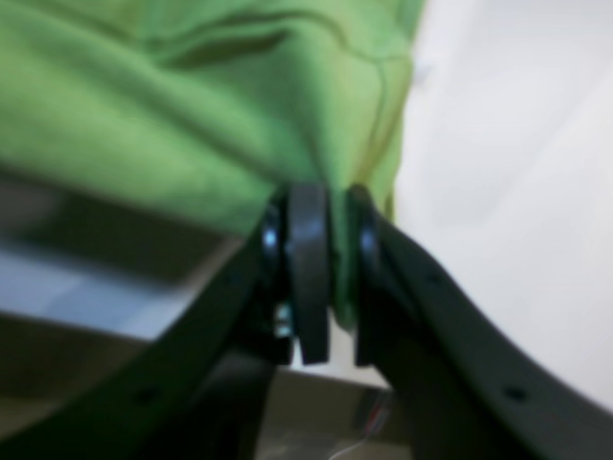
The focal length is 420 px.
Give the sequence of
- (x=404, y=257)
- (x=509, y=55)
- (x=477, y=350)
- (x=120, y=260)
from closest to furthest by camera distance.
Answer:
(x=477, y=350) → (x=404, y=257) → (x=120, y=260) → (x=509, y=55)

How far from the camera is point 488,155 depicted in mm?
229

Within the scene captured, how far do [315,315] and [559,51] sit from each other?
235 millimetres

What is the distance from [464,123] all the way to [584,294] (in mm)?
162

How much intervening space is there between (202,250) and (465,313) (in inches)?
5.12

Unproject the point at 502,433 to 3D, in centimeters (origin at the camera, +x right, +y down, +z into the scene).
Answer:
(2.4, 2.5, 4.9)

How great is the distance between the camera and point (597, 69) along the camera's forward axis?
25.0cm

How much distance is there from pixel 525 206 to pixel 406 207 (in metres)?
0.086

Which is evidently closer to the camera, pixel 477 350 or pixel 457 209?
pixel 477 350

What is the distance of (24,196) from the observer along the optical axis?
0.154 meters

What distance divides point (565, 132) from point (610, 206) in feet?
0.239

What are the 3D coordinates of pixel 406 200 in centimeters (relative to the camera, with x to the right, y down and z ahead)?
(5.1, -1.5, 21.3)

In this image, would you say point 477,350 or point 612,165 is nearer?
point 477,350

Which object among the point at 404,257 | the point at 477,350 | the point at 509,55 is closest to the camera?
the point at 477,350

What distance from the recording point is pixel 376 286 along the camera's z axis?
0.089 m

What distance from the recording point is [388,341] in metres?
0.088

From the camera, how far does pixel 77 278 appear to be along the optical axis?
6.47 inches

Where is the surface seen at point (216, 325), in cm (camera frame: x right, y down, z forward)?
(-1.5, 1.6, 7.2)

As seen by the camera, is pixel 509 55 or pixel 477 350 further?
pixel 509 55

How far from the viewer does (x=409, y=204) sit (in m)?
0.214

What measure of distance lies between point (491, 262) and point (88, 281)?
20.6 cm

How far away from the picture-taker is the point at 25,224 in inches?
6.13

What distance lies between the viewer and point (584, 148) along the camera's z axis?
0.257m
